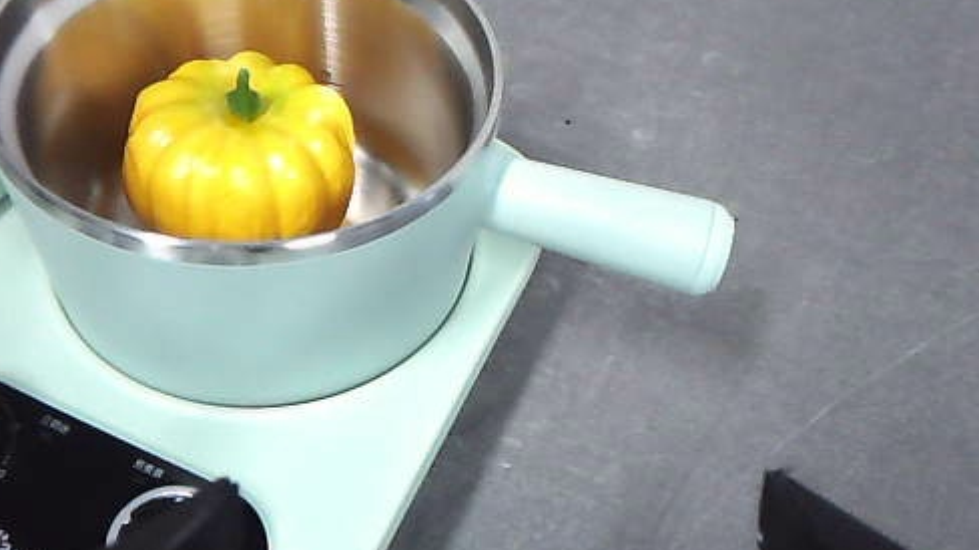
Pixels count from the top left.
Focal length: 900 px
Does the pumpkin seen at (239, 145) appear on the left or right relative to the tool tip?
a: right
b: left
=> b
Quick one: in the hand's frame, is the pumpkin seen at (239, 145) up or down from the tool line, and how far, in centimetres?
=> 0.7 cm up.
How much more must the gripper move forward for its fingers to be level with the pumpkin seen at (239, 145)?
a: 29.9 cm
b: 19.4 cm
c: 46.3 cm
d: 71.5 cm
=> b
